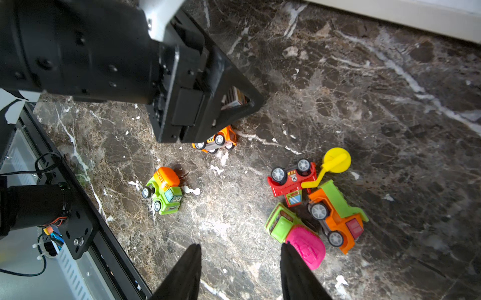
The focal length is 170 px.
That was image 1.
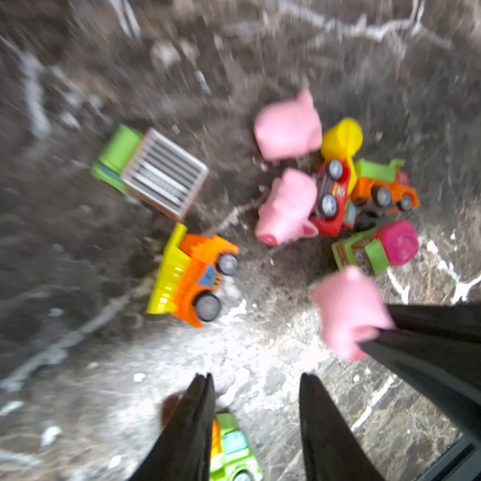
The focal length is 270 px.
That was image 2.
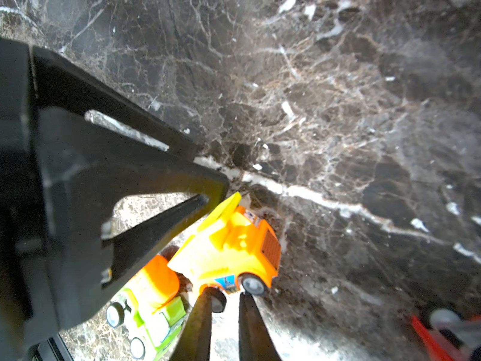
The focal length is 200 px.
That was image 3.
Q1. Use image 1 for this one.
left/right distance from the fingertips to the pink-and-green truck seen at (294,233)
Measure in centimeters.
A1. right: 4.6

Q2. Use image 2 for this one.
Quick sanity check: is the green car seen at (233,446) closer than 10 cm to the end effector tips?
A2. Yep

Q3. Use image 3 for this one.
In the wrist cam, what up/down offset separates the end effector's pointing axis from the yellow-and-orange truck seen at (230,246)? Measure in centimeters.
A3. up: 2.7

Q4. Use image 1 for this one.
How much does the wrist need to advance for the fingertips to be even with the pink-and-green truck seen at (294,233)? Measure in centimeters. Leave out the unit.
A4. 3.5

